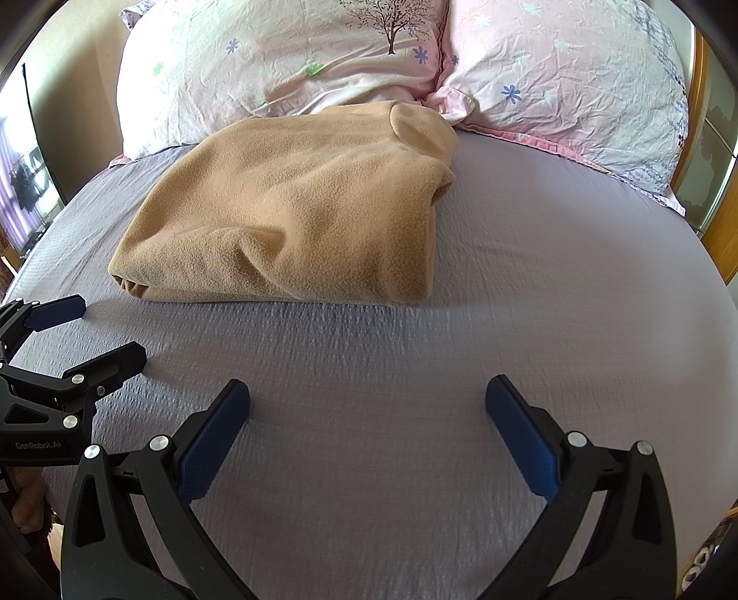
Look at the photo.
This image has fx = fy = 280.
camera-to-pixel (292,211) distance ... 109 millimetres
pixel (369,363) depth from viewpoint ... 123 millimetres
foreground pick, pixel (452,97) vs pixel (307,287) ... pixel (307,287)
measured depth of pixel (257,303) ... 143 millimetres
